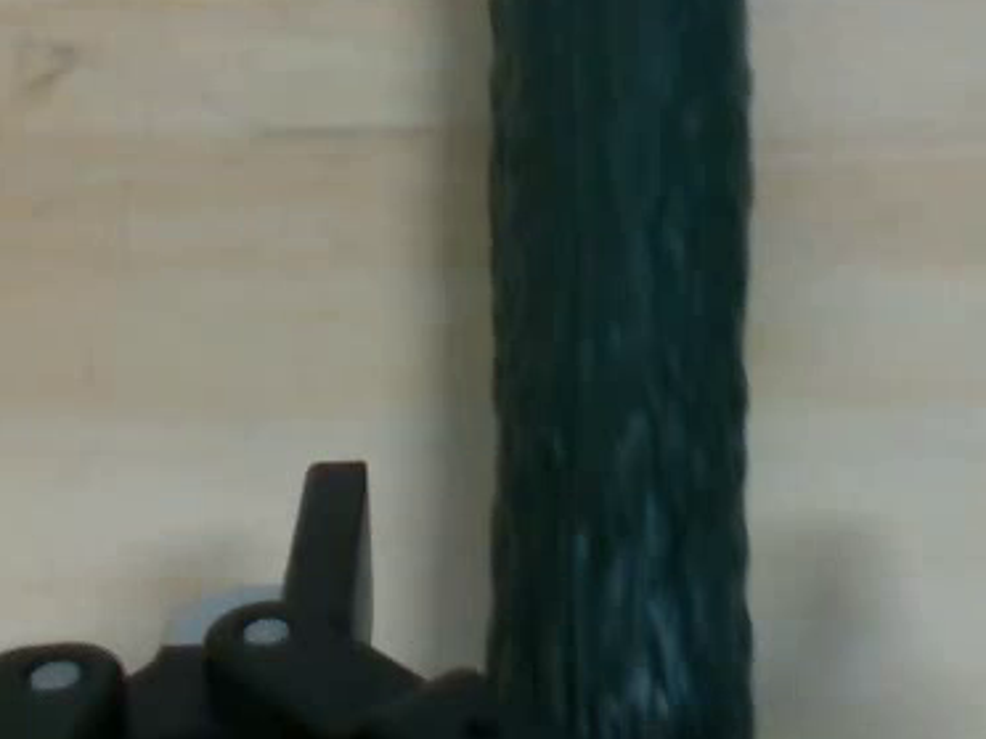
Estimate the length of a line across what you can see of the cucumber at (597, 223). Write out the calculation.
Physical size ~ 3.5 cm
Edges: (492, 224), (746, 223)
Apparent size = sqrt((746 - 492)**2 + (224 - 223)**2) = 254 px
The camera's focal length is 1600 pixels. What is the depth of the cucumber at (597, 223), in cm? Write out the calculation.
Depth = focal length * physical size / apparent size = 1600 * 3.5 / 254 = 22.0 cm
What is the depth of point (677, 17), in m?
0.222
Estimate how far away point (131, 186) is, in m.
0.259
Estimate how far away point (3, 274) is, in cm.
25.3
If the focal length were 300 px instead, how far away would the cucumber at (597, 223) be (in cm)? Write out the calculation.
Depth = focal length * physical size / apparent size = 300 * 3.5 / 254 = 4.1 cm
